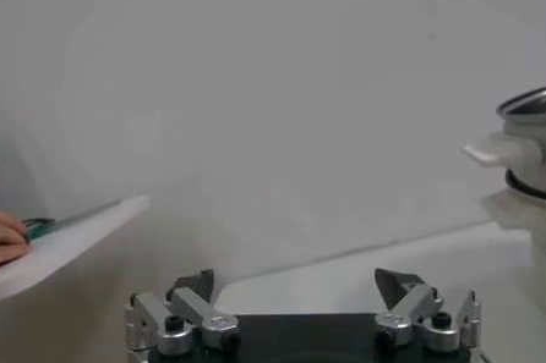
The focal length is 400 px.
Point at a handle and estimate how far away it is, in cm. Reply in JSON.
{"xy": [500, 150], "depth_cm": 35.2}
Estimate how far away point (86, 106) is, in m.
0.738
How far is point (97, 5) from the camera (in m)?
0.700
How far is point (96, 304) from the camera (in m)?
0.812
